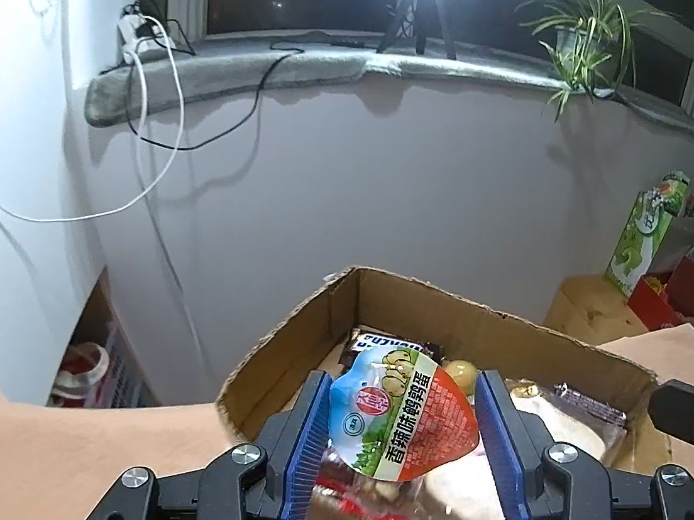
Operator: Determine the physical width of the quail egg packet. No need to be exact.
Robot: 4 centimetres
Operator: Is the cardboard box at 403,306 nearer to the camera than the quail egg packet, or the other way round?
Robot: the quail egg packet
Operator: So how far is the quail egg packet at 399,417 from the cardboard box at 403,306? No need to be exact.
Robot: 20 centimetres
